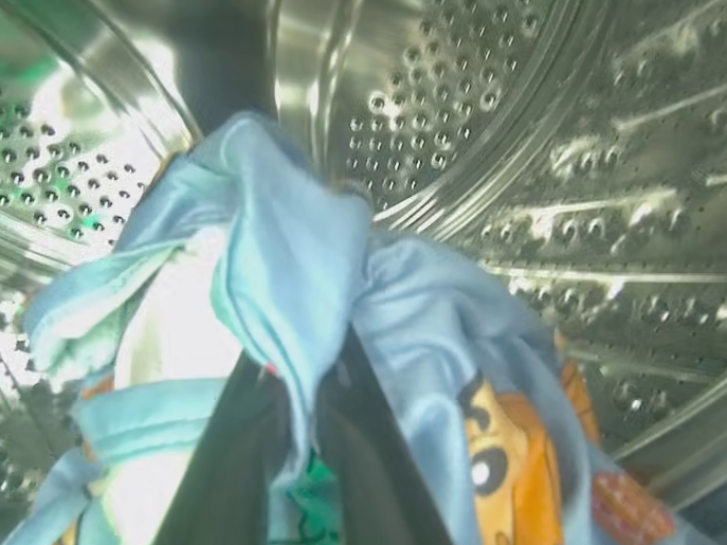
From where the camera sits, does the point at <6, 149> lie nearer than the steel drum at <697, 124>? No.
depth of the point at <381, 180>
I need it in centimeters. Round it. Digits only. 38
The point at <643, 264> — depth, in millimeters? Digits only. 264
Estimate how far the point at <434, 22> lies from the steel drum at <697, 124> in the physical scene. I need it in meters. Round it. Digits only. 0.16
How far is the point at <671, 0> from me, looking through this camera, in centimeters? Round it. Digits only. 27
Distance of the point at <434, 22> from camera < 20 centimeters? No.
